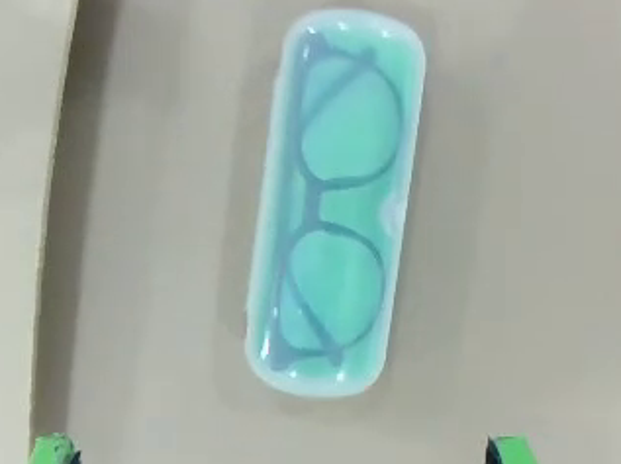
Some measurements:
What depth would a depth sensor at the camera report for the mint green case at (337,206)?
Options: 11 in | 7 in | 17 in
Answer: 11 in
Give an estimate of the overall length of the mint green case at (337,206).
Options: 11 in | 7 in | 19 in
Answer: 7 in
